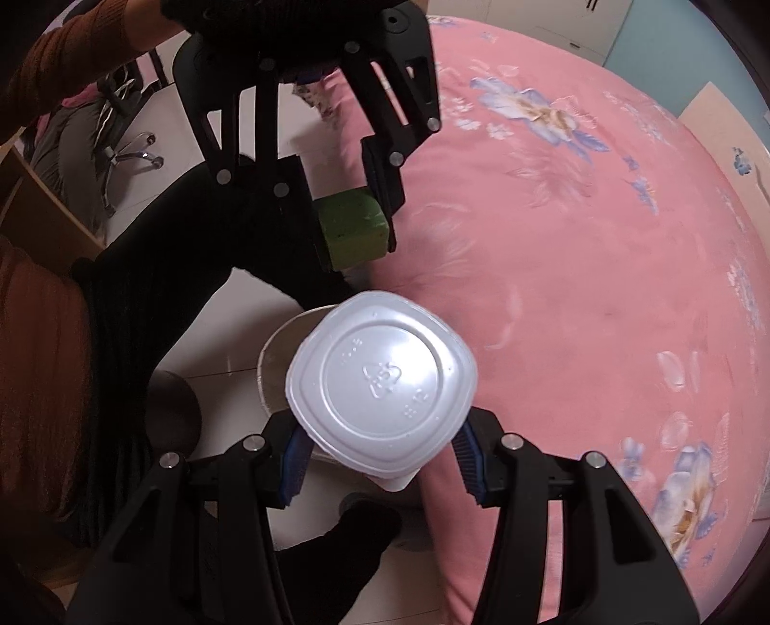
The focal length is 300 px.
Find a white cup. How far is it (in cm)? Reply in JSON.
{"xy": [381, 385], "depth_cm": 7.0}
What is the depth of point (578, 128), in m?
0.326
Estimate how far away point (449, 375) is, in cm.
7.1
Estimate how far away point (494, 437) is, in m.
0.082
